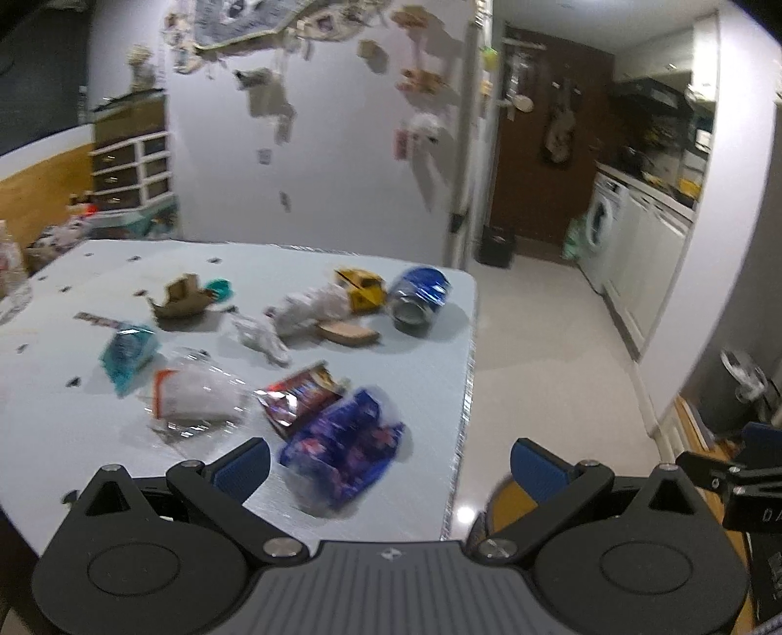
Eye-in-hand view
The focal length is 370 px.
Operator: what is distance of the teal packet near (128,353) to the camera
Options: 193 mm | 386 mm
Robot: 386 mm
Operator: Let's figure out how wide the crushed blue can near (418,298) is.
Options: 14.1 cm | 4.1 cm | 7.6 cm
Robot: 7.6 cm
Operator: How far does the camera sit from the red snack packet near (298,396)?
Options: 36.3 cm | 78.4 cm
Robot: 36.3 cm
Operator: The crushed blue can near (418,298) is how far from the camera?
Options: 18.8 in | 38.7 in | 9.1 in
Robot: 18.8 in
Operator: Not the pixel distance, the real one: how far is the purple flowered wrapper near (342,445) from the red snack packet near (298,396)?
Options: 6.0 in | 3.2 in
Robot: 3.2 in
